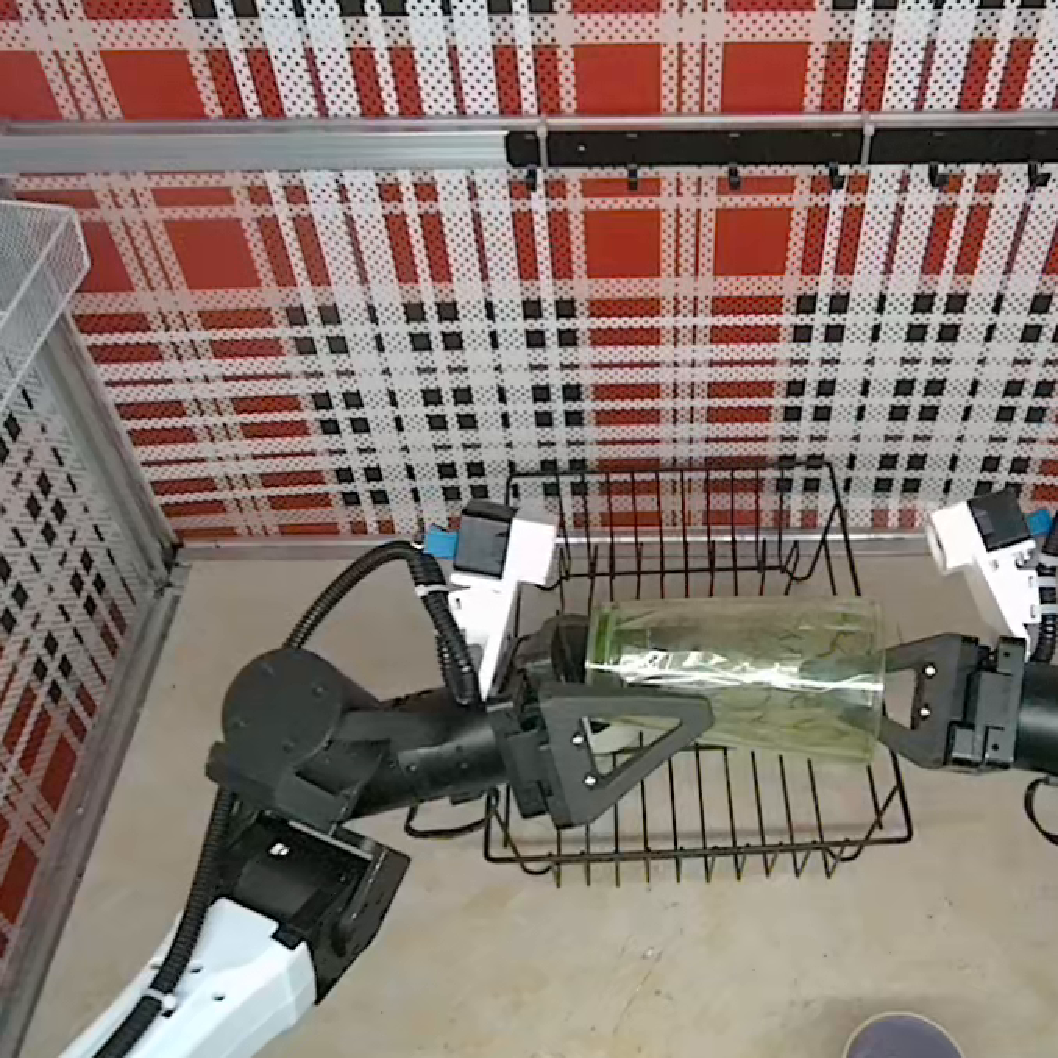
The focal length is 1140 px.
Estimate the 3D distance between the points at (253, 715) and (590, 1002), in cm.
49.3
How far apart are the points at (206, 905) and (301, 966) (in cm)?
5.3
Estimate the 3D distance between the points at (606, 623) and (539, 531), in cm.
5.5
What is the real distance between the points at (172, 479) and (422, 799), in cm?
78.1
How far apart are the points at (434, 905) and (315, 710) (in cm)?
50.6
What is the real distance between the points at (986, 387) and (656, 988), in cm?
67.4
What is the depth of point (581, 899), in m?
0.96
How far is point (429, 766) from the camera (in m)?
0.56
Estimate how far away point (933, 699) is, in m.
0.58
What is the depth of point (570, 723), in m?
0.52
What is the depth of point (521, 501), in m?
1.27
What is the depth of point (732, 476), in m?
1.15
